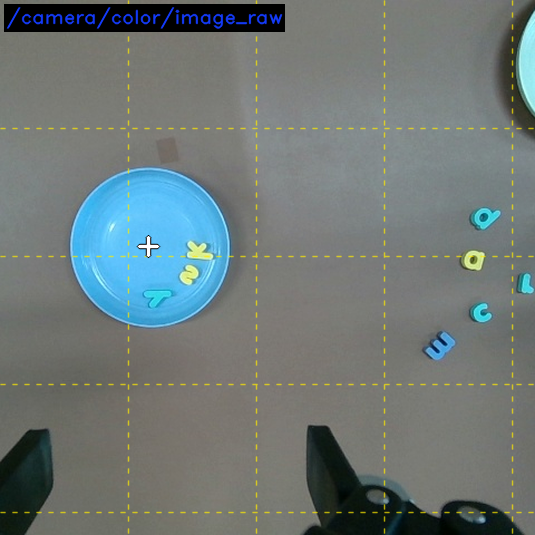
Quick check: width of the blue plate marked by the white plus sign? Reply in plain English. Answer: The span of the blue plate marked by the white plus sign from edge to edge is 199 millimetres.
